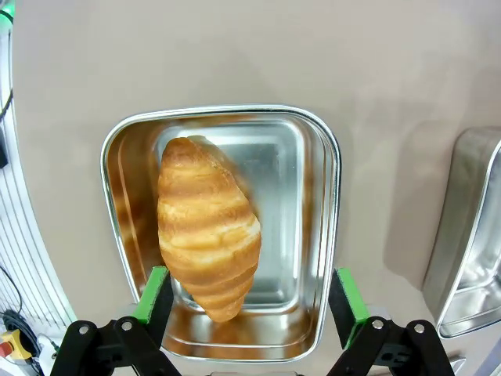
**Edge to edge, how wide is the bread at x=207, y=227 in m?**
0.067 m

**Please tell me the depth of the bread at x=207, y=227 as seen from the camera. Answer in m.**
0.167 m

